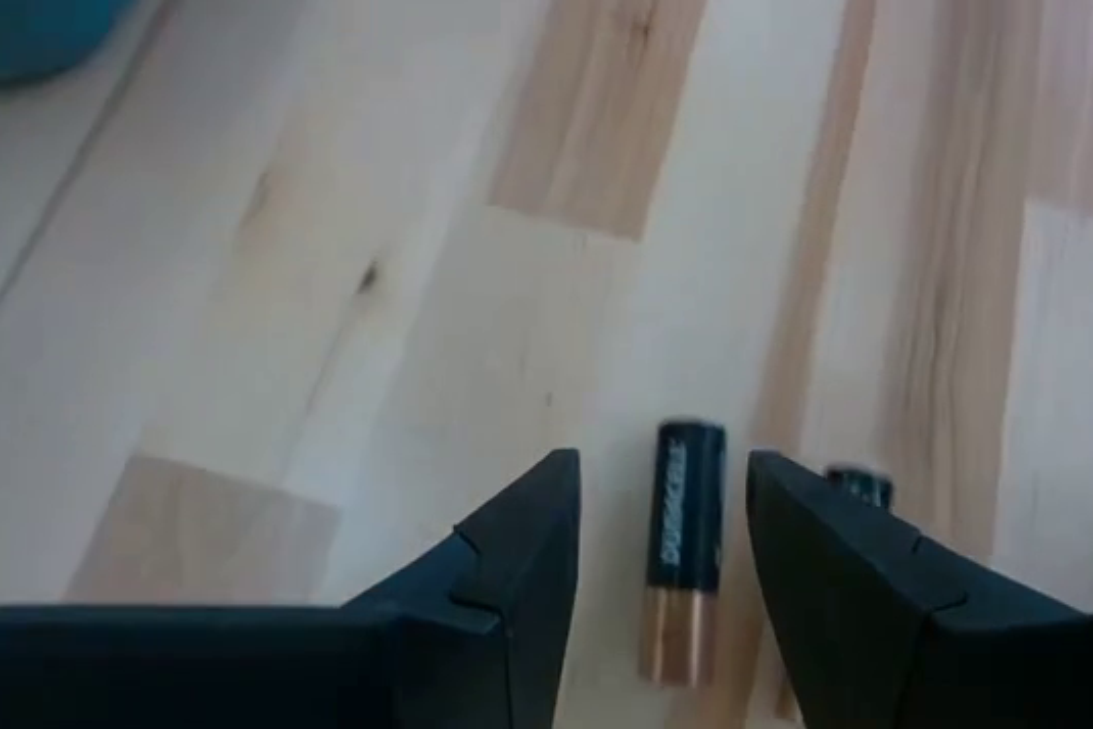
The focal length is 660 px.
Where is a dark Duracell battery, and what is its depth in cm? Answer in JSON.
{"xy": [683, 572], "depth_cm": 12.0}
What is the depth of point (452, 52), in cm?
16.5
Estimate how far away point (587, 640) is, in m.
0.13
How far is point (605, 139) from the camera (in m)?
0.16
